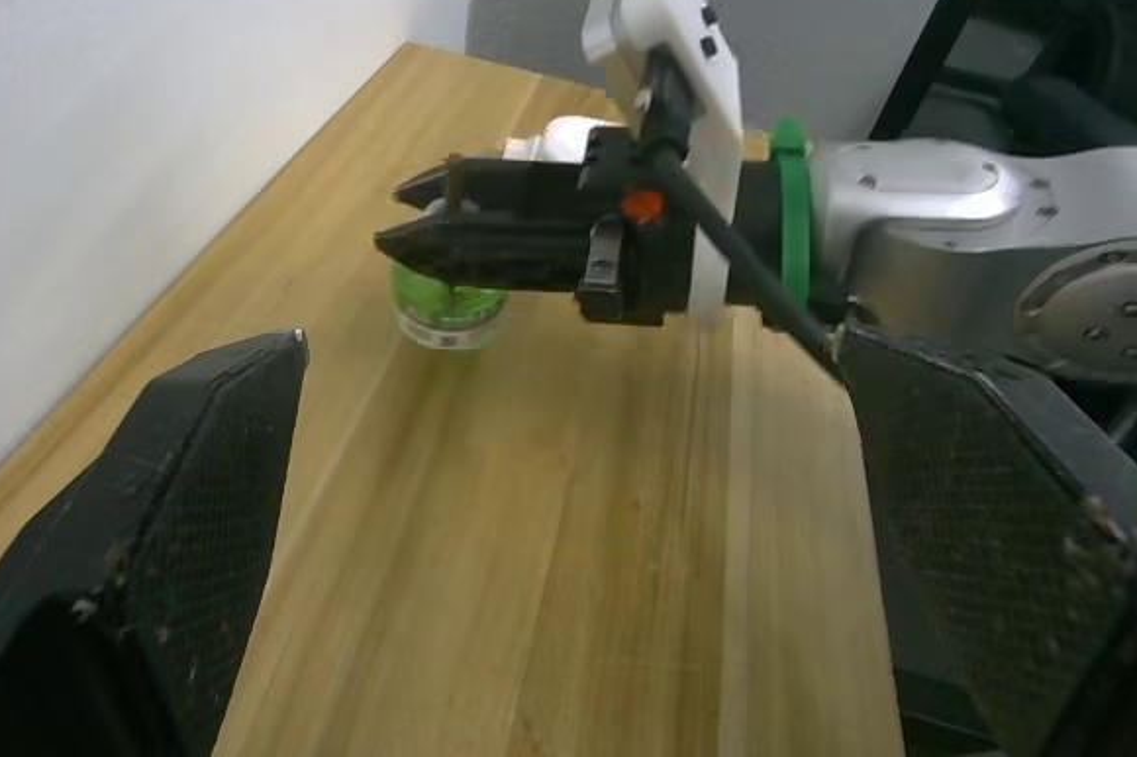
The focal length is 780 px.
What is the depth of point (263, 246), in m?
0.32
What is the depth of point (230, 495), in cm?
7.5
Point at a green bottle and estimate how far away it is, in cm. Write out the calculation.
Location: (447, 308)
Edges: (393, 301), (496, 327)
Size in pixels = sqrt((496 - 393)**2 + (327 - 301)**2) = 106 px
Physical size ~ 4.0 cm
Depth = focal length * physical size / size in pixels = 780 * 4.0 / 106 = 29.4 cm
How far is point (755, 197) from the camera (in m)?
0.23
